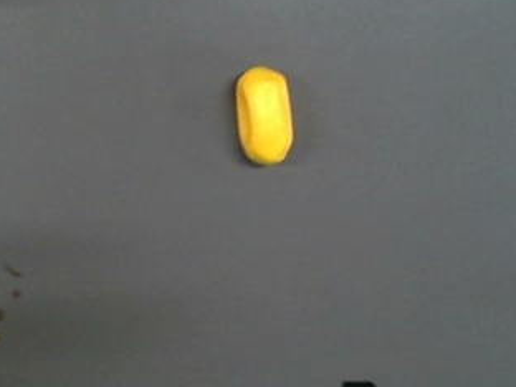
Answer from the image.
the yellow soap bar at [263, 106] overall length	3.2 in
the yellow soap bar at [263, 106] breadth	1.7 in
